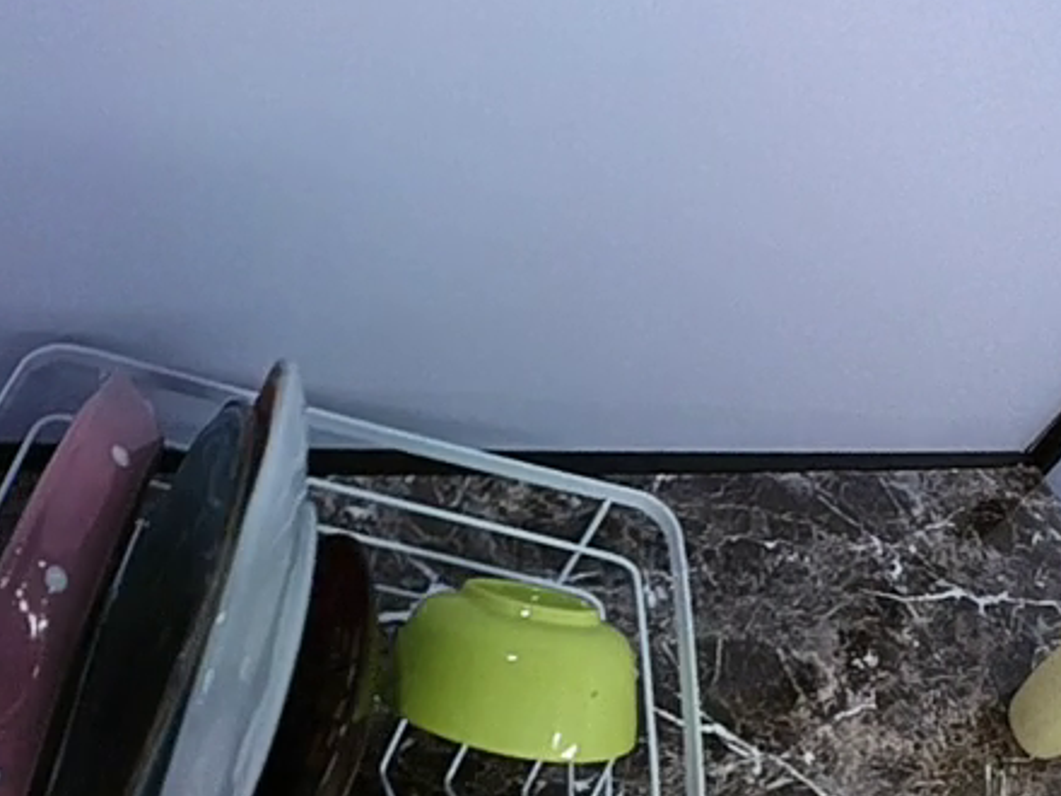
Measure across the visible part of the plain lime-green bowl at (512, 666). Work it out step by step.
Real span ≈ 9.4 cm
Edge pixels: (396, 670), (635, 670)
Apparent span = 635 - 396 = 239 px
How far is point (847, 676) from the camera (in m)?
0.48
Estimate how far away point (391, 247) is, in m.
0.42
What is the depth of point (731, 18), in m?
0.35
